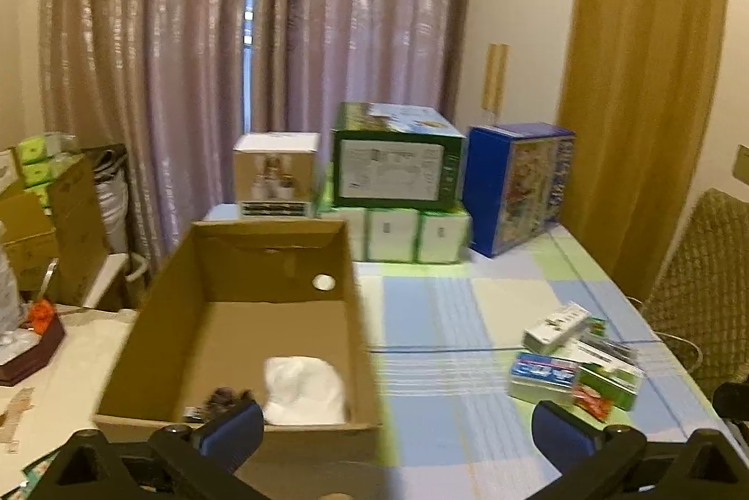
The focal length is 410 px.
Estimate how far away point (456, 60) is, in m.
1.417
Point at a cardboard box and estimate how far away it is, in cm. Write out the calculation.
Location: (396, 156)
Endpoints: (332, 154), (461, 158)
Size in pixels = √((461 − 332)² + (158 − 154)²) = 129 px
True size ≈ 19.9 cm
Distance from the camera = focal length × true size / size in pixels = 410 × 19.9 / 129 = 63.2 cm
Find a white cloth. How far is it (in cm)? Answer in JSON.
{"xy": [306, 393], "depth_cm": 40.2}
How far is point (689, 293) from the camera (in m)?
0.917
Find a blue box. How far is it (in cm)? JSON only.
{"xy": [515, 166], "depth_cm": 66.2}
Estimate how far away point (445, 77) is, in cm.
146.8
